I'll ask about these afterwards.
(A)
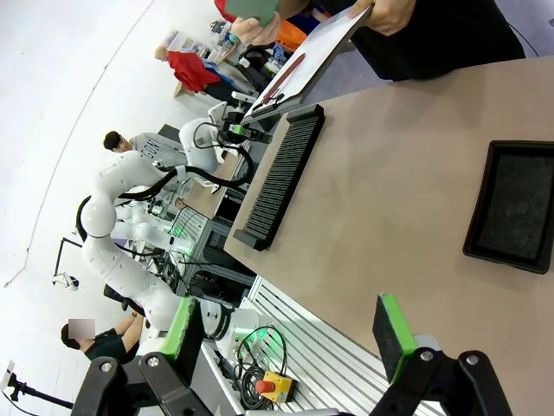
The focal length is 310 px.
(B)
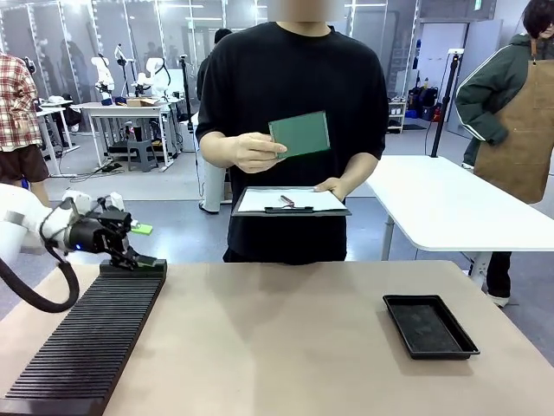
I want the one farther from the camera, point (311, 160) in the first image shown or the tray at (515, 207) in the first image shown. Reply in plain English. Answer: Of point (311, 160) in the first image shown and the tray at (515, 207) in the first image shown, the more remote from the camera is point (311, 160) in the first image shown.
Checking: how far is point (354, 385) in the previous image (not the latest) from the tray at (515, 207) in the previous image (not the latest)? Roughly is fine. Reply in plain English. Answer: The distance of point (354, 385) in the previous image (not the latest) from the tray at (515, 207) in the previous image (not the latest) is about 52 centimetres.
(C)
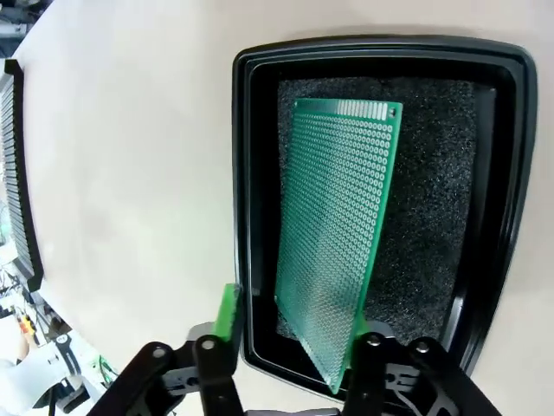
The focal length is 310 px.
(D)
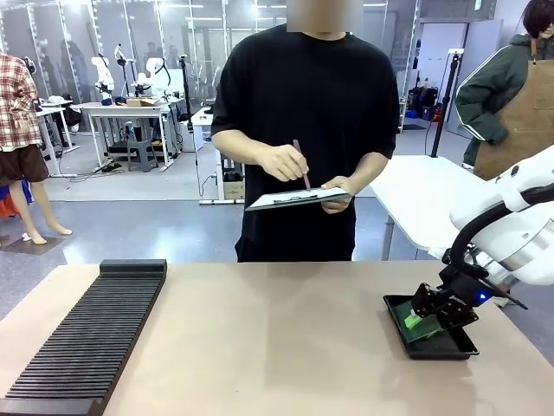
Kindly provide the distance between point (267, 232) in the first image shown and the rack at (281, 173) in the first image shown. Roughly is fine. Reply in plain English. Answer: The straight-line distance between point (267, 232) in the first image shown and the rack at (281, 173) in the first image shown is 20 centimetres.
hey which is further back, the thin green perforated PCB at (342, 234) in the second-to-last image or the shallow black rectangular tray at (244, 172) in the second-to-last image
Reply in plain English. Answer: Measured from the camera, the farther of the thin green perforated PCB at (342, 234) in the second-to-last image and the shallow black rectangular tray at (244, 172) in the second-to-last image is the shallow black rectangular tray.
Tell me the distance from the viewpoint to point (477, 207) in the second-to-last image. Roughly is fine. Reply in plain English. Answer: From the lens, point (477, 207) in the second-to-last image is about 12 centimetres away.
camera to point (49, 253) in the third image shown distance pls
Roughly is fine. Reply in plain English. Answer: The depth at point (49, 253) in the third image shown is 46 centimetres.
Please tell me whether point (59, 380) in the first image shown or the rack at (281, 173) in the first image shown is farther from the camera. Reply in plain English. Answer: When point (59, 380) in the first image shown and the rack at (281, 173) in the first image shown are compared by camera distance, the farther is point (59, 380) in the first image shown.
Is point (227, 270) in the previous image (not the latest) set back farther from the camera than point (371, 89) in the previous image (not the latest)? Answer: Yes.
